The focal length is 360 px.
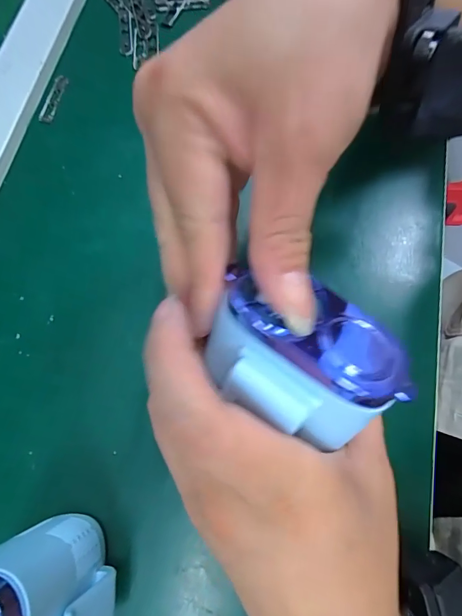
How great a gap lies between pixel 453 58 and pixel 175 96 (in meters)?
0.090

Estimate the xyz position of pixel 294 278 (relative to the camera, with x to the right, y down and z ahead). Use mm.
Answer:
(21, -10, 117)

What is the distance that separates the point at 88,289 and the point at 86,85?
164 millimetres

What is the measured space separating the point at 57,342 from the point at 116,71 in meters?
0.209

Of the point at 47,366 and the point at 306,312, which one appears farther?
the point at 47,366

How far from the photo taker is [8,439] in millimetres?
198

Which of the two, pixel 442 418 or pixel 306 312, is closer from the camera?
pixel 306 312

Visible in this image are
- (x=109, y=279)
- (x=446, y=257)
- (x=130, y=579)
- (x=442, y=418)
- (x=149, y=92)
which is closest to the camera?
(x=149, y=92)

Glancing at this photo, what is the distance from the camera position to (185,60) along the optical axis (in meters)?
0.106

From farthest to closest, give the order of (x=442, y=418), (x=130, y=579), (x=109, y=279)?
(x=109, y=279) → (x=442, y=418) → (x=130, y=579)

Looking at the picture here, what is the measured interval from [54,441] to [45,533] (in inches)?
2.10

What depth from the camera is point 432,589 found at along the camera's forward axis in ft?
0.478

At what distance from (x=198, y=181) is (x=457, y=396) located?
0.568 ft

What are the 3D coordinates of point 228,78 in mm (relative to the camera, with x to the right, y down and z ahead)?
(-1, -67, 104)

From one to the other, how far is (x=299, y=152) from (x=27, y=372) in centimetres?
19.2

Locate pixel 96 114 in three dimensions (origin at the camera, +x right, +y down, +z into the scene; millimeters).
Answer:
(-98, -141, 262)

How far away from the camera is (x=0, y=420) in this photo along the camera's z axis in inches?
7.94

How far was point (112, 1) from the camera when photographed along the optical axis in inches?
11.63

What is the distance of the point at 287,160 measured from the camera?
10.8cm

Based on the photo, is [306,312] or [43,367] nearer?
[306,312]

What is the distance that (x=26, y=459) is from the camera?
194mm

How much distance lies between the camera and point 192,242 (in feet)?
0.408

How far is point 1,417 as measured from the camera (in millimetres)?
202
